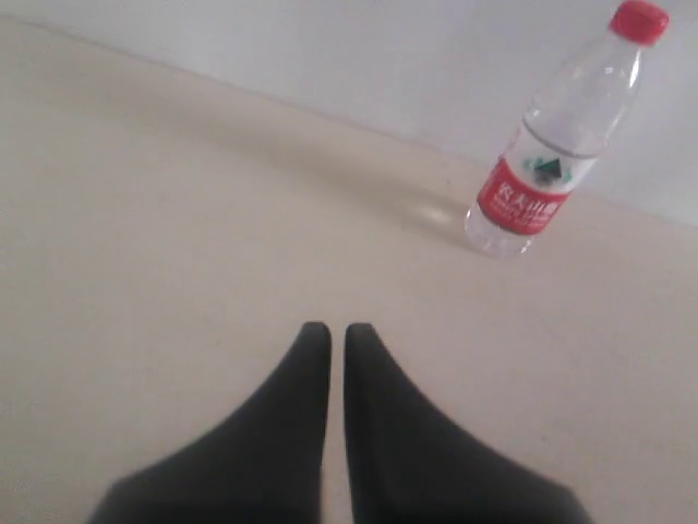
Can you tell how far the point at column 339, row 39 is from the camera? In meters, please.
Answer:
The depth is 0.553 meters.
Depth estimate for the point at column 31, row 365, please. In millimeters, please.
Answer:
The camera is 334 millimeters from the point at column 31, row 365.
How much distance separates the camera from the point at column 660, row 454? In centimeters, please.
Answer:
Roughly 40.0 centimeters.
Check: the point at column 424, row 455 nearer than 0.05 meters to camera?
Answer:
No
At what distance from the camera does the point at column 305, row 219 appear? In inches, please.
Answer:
About 19.3 inches from the camera.
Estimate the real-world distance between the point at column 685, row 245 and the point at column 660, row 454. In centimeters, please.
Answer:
30.1 centimeters or so.
